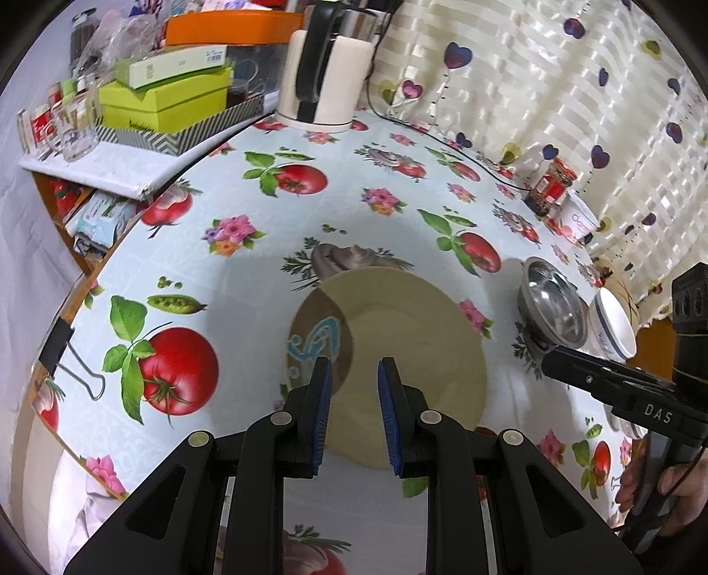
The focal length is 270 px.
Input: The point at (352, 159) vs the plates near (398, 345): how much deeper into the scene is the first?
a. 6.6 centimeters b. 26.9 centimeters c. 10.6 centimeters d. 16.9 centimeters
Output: d
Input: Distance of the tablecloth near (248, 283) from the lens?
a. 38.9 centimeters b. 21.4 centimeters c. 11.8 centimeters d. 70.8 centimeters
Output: b
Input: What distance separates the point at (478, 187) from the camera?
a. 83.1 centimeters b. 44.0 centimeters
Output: b
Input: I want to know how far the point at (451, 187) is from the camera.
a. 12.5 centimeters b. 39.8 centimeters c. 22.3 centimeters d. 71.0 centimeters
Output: b
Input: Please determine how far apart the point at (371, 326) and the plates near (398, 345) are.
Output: 2.5 centimeters
